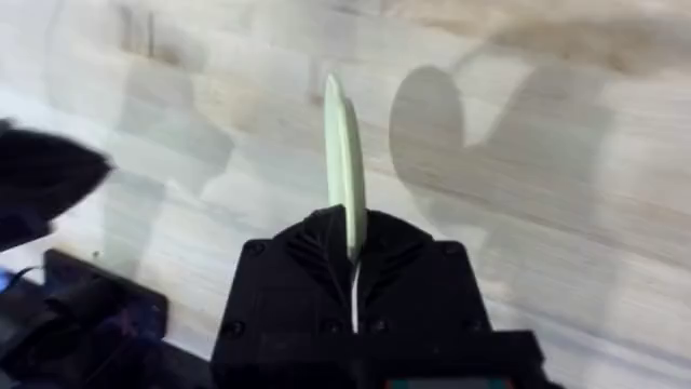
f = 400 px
Estimate the distance that separates the surface at column 651, row 193 and the surface at column 187, row 262.
a: 6.4 inches b: 19.2 inches c: 11.1 inches
Answer: b: 19.2 inches
Report the depth value at the surface at column 176, row 86.
a: 16.9 inches b: 9.9 inches c: 29.1 inches
Answer: a: 16.9 inches
Next: the surface at column 556, row 352 or the surface at column 651, row 193, which is closer to the camera?
a: the surface at column 556, row 352 b: the surface at column 651, row 193
Answer: b: the surface at column 651, row 193
Which sits closer to the camera, the surface at column 632, row 99 or the surface at column 187, row 262, in this frame?
a: the surface at column 187, row 262 b: the surface at column 632, row 99
Answer: b: the surface at column 632, row 99
Tell me how far into the scene the surface at column 211, row 27 sits, measured from the camera.
a: 26.9 inches b: 15.8 inches
Answer: b: 15.8 inches
the depth at the surface at column 313, row 21?
a: 20.7 inches b: 14.5 inches
Answer: b: 14.5 inches
What is the distance between the surface at column 632, row 99 and the surface at column 556, row 352, measured point to point?
a: 9.5 inches b: 5.3 inches
Answer: a: 9.5 inches
